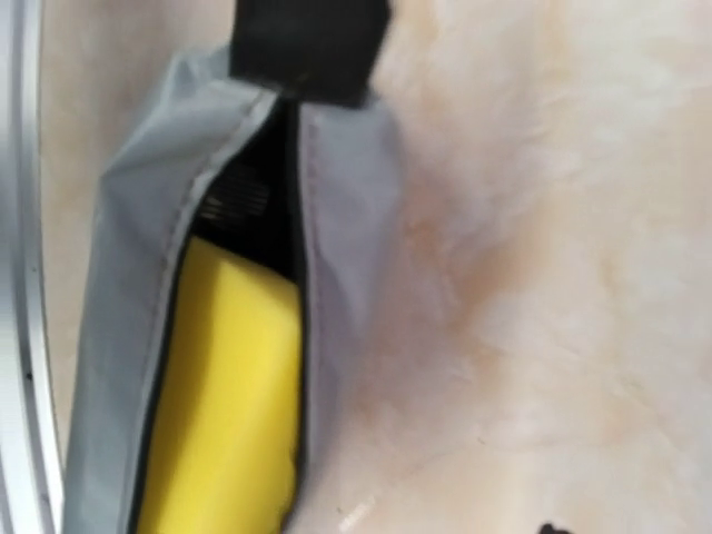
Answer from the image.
Query: Between pixel (61, 80) and pixel (198, 496), which is further from where the shot was taken?
Result: pixel (61, 80)
Query: Between pixel (33, 298) and pixel (533, 467), which is further from where the shot was taken?
Result: pixel (33, 298)
Query: Distance of pixel (439, 316) from the lens? (in meters) Roughly is fine. Digits only.
Result: 0.22
Query: Guess how far pixel (60, 35) is from the lens. (in meters) Roughly is fine. Digits only.
Result: 0.25
